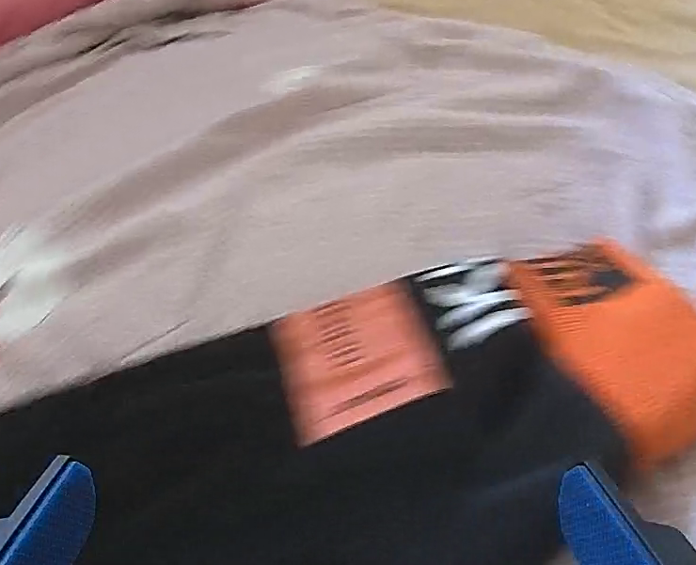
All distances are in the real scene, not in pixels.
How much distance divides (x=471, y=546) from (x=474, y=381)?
50 mm

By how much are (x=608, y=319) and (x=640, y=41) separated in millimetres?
276

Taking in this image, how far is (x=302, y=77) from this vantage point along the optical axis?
12.82 inches

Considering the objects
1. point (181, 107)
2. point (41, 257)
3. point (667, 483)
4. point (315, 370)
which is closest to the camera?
point (667, 483)

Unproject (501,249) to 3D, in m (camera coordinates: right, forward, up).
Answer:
(0.057, 0.211, 0.013)

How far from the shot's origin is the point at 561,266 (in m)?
0.187

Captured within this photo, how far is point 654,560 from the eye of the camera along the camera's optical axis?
0.072 metres

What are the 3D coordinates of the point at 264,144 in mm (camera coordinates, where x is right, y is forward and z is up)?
(-41, 278, 68)

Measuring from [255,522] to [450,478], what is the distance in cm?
5.3

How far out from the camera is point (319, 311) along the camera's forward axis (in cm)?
19.8

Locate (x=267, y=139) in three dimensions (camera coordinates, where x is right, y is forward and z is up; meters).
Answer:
(-0.040, 0.280, 0.071)

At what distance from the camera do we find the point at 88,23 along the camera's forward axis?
0.429 metres

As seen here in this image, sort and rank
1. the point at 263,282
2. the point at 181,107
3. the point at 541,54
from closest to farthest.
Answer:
the point at 263,282 → the point at 541,54 → the point at 181,107

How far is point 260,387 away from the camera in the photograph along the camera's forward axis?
17.9 cm

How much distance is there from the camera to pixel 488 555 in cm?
12.4

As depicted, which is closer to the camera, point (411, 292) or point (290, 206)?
point (411, 292)

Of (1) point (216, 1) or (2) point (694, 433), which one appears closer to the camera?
(2) point (694, 433)

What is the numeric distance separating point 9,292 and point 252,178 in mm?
123

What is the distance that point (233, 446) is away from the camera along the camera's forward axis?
0.164 m

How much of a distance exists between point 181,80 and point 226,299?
0.732ft

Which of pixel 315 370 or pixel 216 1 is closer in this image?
pixel 315 370

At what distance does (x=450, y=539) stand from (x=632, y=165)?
0.179m

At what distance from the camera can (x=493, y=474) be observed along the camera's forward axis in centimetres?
14.1
